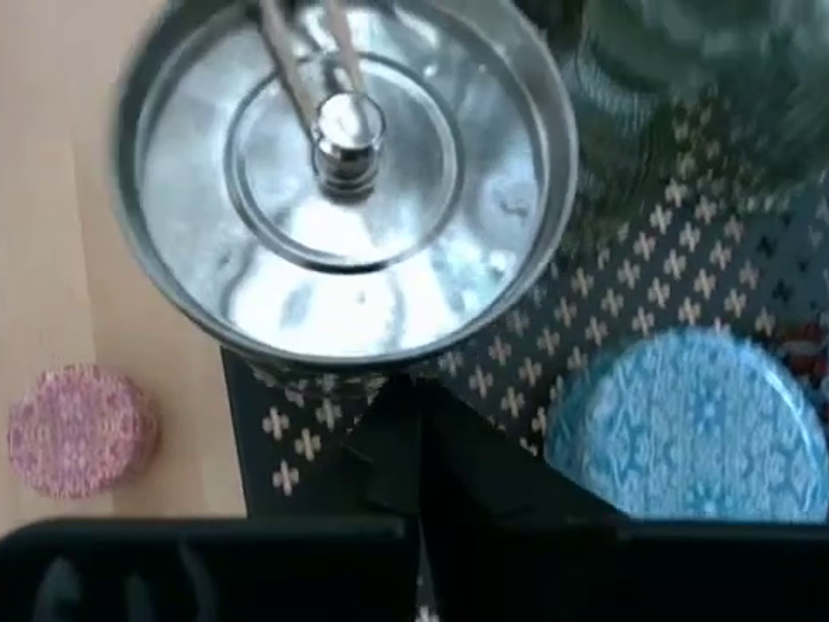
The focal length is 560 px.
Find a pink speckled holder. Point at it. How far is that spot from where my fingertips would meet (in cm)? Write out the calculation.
Where the fingertips would meet: pixel (419, 404), depth ≈ 10.9 cm
Pink speckled holder: pixel (82, 432), depth ≈ 26.0 cm
Forward = object depth − fingertip depth = 26.0 − 10.9 = 15.1 cm
Right of the fingertips ≈ -14.2 cm
Down from the fingertips ≈ 3.9 cm
Total distance = √(forward² + right² + down²) = √(15.1² + (-14.2)² + 3.9²) = 21.1 cm
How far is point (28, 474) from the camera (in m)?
0.255
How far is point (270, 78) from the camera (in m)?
0.094
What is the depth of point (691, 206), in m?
0.186
